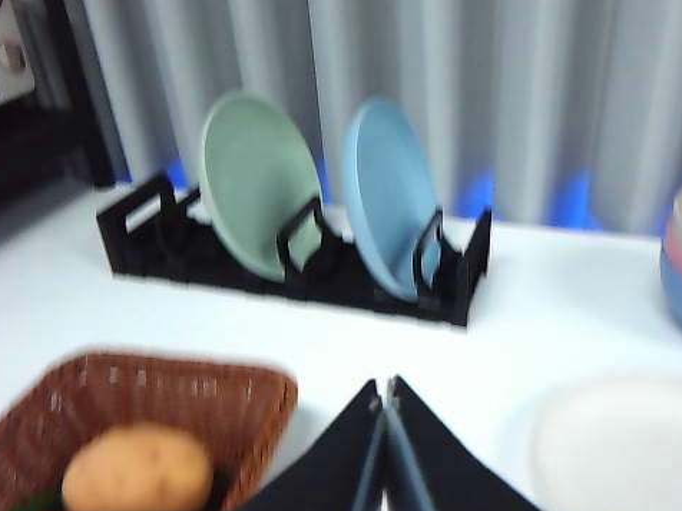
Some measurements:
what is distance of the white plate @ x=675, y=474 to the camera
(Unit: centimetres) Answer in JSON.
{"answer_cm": 45.1}
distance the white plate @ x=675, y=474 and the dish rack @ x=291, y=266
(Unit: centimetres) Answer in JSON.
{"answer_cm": 39.4}
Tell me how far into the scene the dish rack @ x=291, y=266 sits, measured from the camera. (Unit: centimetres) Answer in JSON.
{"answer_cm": 67.0}
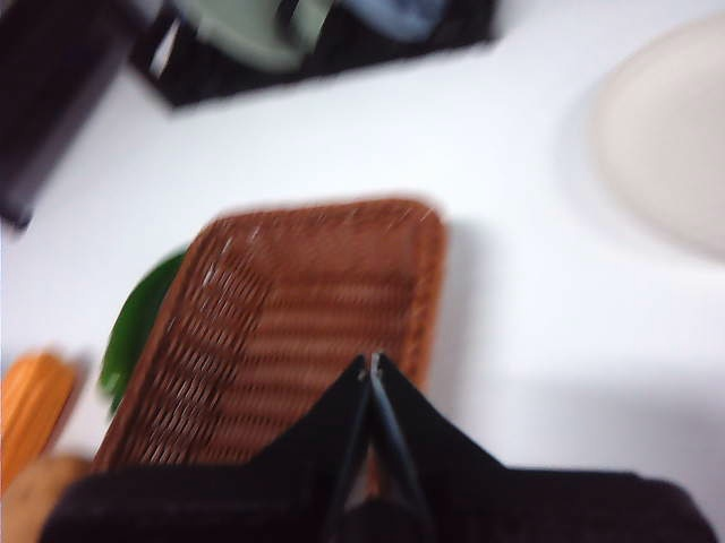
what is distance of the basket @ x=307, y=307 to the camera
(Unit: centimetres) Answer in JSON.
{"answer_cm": 37.3}
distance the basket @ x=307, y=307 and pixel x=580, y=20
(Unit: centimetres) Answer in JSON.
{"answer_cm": 33.5}
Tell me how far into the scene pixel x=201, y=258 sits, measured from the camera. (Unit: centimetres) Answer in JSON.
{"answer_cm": 35.0}
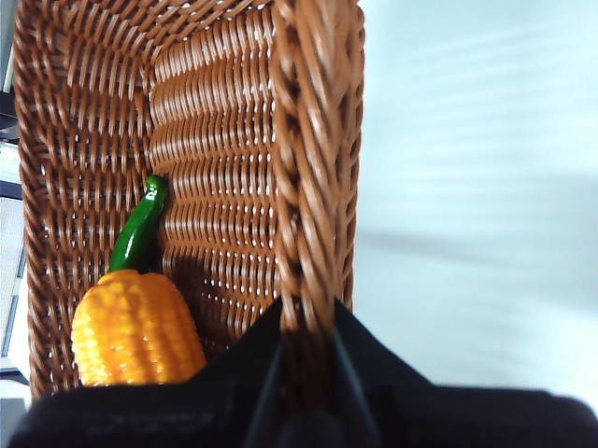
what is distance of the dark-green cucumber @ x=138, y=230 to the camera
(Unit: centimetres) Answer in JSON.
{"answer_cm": 22.2}
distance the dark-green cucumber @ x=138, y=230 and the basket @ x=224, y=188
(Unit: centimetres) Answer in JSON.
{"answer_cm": 5.7}
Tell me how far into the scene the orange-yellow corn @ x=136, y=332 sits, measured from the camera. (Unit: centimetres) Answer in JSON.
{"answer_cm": 17.9}
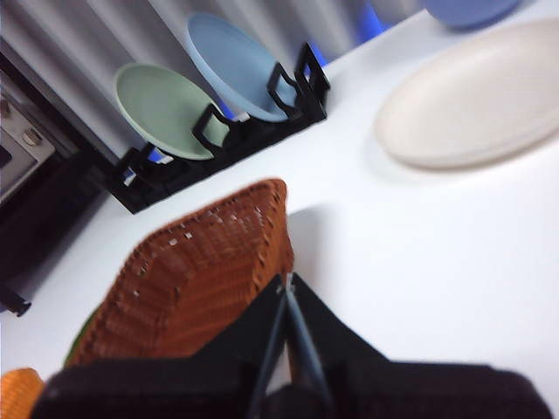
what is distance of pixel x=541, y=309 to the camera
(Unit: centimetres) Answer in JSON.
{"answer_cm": 22.3}
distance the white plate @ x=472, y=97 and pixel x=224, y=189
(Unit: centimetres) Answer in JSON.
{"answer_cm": 34.7}
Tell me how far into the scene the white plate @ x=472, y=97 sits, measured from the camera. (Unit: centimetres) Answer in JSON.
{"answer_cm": 39.9}
